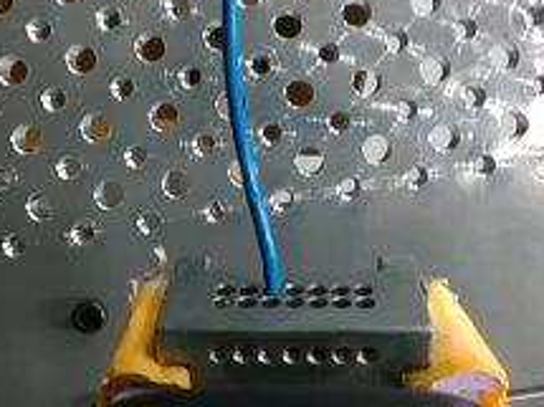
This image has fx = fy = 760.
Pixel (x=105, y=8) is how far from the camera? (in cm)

about 21.8cm

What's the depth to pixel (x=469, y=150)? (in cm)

about 22.2cm

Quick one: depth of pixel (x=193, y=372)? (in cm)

about 11.4cm

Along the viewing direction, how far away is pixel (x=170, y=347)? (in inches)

about 4.5in

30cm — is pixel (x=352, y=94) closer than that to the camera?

yes

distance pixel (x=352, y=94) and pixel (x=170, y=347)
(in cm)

about 12.6cm

